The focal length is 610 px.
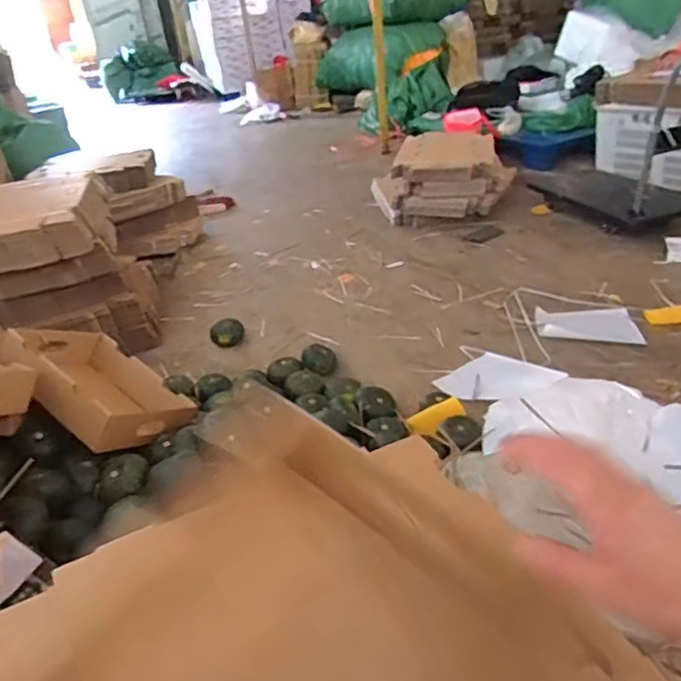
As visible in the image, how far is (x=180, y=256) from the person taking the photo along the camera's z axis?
2276 mm

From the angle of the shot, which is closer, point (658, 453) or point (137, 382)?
point (658, 453)

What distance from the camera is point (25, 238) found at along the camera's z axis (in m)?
1.489

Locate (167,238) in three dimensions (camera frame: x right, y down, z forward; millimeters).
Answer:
(-669, -395, 2353)

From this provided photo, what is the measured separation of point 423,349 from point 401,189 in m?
0.936

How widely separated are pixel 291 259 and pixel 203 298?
1.130 ft

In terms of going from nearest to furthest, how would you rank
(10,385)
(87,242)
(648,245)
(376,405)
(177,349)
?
1. (10,385)
2. (376,405)
3. (87,242)
4. (177,349)
5. (648,245)

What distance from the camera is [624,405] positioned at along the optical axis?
4.290 feet

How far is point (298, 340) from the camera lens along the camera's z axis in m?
1.679

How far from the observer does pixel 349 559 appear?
18.02 inches

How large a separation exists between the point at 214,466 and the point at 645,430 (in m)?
0.858

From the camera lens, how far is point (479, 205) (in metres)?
2.295

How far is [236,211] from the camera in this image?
2727 mm

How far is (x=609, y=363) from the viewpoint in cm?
149.1

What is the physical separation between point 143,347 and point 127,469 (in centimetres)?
68.4

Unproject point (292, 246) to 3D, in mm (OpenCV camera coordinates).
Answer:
(-182, -355, 2296)

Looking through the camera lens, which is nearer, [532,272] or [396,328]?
[396,328]

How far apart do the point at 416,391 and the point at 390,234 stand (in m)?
1.019

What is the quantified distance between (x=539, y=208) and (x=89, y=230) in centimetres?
159.7

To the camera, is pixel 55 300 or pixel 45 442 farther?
pixel 55 300

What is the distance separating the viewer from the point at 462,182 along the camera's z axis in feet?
7.046

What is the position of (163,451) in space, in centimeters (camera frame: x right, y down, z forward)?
(-34.7, 21.8, 119.3)

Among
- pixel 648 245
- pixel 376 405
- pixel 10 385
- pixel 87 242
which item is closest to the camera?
pixel 10 385
